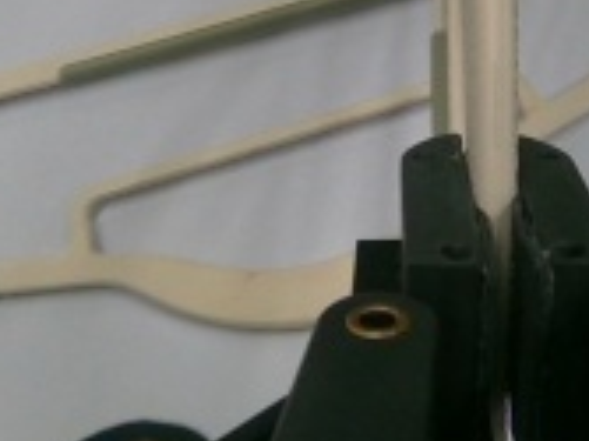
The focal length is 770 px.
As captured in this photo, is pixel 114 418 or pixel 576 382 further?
pixel 114 418

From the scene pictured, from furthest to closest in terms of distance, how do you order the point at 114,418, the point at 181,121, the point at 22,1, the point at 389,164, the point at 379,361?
the point at 22,1 > the point at 181,121 > the point at 389,164 > the point at 114,418 > the point at 379,361

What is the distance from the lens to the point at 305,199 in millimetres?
245

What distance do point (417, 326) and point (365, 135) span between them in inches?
7.46

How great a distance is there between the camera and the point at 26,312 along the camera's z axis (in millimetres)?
240

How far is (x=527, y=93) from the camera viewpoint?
0.252 m

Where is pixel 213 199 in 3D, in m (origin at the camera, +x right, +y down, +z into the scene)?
(-0.025, -0.007, 0.250)

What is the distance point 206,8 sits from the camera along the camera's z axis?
29.3 centimetres

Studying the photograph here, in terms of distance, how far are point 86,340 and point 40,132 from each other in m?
0.081

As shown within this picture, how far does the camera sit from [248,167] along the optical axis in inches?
10.02

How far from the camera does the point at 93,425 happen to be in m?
0.220

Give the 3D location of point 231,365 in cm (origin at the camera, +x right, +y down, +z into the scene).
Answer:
(-1.7, 4.0, 22.2)

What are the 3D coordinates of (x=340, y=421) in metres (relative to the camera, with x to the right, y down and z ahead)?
(0.004, 0.015, 0.060)

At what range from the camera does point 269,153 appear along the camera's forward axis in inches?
10.08

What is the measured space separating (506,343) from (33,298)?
18.6cm

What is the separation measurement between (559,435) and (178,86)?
22.1 centimetres

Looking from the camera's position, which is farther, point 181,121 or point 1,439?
point 181,121

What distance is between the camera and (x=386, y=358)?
0.066m

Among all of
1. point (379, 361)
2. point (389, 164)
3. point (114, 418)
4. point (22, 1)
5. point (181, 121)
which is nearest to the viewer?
point (379, 361)

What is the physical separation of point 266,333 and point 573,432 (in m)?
0.152

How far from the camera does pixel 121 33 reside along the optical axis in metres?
0.292

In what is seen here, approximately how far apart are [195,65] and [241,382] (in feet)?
0.391

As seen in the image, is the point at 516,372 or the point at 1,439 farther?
the point at 1,439
